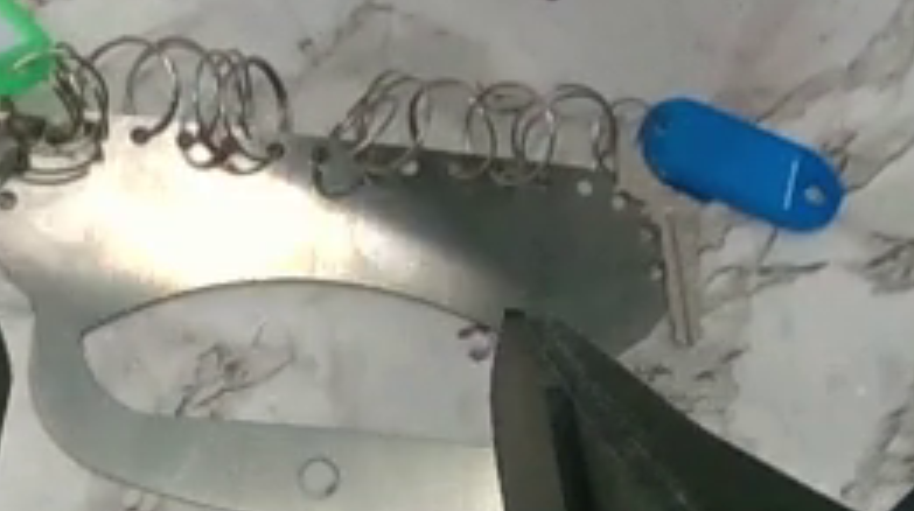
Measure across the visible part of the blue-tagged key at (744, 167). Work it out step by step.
Actual span ≈ 5.0 cm
Edges: (641, 126), (839, 206)
Span in the image = √((839 - 641)² + (206 - 126)²) = 214 px
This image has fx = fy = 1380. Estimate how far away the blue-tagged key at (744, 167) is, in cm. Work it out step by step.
Depth = focal length × actual span / span in the image = 1380 × 5.0 / 214 = 32.2 cm
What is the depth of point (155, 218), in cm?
29.9
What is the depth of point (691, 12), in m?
0.33
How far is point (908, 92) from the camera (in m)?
0.33
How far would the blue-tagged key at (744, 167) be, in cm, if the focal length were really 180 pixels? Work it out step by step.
Depth = focal length × actual span / span in the image = 180 × 5.0 / 214 = 4.2 cm
